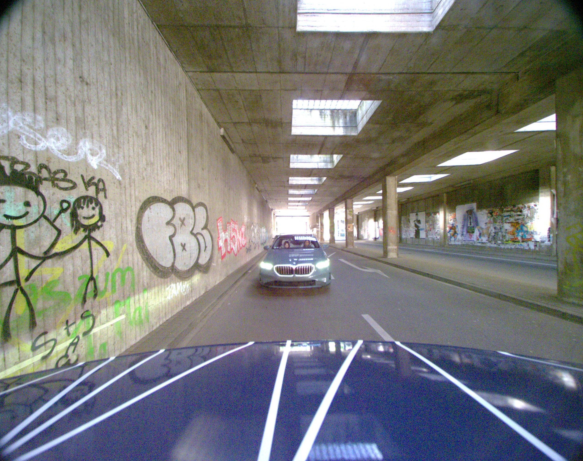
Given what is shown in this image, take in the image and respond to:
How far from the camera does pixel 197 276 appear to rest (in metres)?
4.87

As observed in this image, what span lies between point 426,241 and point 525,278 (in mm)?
14803

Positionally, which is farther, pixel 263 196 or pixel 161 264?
pixel 263 196

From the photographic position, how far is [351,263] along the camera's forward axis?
11.0m

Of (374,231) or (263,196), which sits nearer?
(263,196)

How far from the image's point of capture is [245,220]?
1088 centimetres

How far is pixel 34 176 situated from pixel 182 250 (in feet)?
8.62

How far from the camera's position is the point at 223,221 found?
7.04 meters

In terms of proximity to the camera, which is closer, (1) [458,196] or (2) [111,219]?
(2) [111,219]

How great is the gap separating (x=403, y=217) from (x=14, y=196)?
27.4 metres

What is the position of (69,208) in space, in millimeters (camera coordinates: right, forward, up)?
(-2193, 2059, 216)

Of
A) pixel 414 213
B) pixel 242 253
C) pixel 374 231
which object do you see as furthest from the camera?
pixel 374 231

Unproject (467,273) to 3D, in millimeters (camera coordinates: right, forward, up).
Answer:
(6317, 7628, -1555)

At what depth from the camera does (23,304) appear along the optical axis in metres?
1.66

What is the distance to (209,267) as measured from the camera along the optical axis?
5618mm

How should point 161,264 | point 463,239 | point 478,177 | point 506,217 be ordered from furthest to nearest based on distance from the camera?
point 463,239 > point 478,177 > point 506,217 > point 161,264

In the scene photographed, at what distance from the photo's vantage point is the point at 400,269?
27.1 feet

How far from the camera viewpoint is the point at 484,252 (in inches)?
540

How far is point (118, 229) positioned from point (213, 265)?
138 inches

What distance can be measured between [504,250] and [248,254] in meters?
15.6

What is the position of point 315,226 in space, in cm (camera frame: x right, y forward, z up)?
(414, 3809, 77)

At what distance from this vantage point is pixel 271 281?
16.3 feet

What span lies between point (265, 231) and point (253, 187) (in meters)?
7.36
